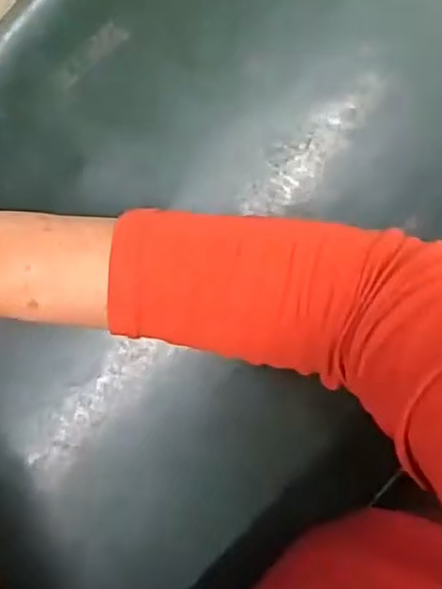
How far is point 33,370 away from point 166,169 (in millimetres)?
155

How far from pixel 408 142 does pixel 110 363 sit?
232 mm

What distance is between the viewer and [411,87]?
1.391 ft

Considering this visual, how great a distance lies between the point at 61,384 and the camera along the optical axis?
45.1cm

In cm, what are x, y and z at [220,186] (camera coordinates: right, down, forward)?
(-0.1, -6.7, 42.3)

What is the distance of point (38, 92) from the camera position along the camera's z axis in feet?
1.349

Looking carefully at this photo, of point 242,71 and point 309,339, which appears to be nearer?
point 309,339

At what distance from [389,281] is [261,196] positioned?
0.124 metres

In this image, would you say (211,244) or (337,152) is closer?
(211,244)

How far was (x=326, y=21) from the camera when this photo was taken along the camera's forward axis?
1.370 ft

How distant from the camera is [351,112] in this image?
0.425 meters

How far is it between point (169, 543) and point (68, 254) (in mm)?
208

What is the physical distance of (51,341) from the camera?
443 mm

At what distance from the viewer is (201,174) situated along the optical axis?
42.2 cm

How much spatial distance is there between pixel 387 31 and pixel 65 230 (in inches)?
9.05

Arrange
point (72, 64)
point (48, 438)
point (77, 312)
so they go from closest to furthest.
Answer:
point (77, 312) → point (72, 64) → point (48, 438)

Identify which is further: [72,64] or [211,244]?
[72,64]

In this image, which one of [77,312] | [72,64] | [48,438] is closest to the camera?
[77,312]

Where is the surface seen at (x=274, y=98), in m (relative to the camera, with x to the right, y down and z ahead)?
(0.032, -0.119, 0.422)

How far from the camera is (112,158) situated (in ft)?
1.375

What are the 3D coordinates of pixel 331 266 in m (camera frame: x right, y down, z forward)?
(0.053, -0.014, 0.341)

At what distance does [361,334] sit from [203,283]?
7.9 centimetres

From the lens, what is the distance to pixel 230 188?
0.424 metres
